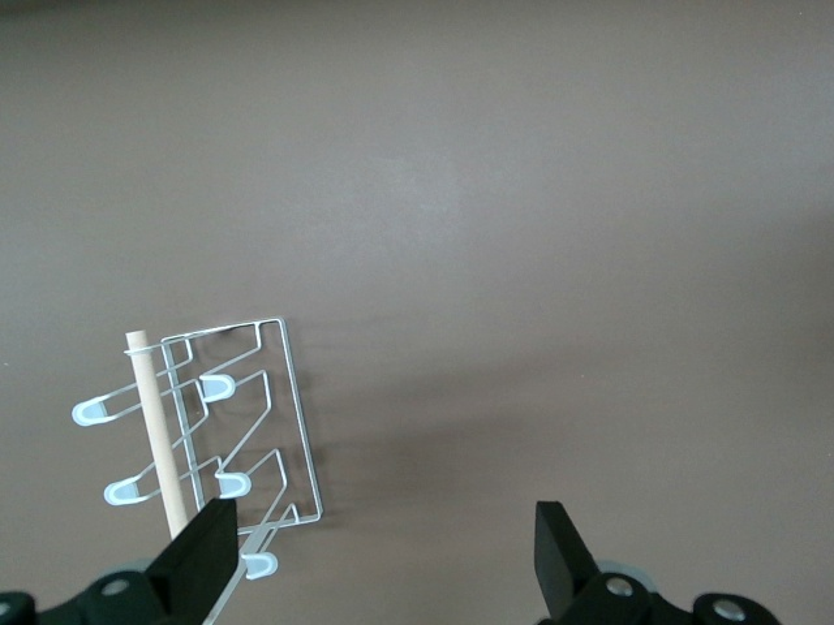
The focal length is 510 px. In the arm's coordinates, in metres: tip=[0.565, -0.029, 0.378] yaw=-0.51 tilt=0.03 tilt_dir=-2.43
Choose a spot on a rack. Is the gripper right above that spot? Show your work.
Rack: at (241, 418)
Spot straight below the gripper: (415, 337)
Offset right in the picture ~ -0.189 m
Offset up in the picture ~ -0.085 m
Picture right, in the arm's axes = (cos(yaw), sin(yaw)) = (cos(-0.51), sin(-0.51)) = (0.873, -0.488)
Picture up, in the arm's axes = (-sin(yaw), cos(yaw)) = (0.488, 0.873)
Move = offset right * picture right + offset up * picture up = -0.189 * (0.873, -0.488) + (-0.085) * (0.488, 0.873) = (-0.206, 0.018) m
Goal = tip + move = (0.565, -0.029) + (-0.206, 0.018) = (0.359, -0.011) m
Distance to move = sqrt((-0.206)**2 + 0.018**2) = 0.207 m
Lined up (within 0.02 m)? 0.207 >= 0.02, so no
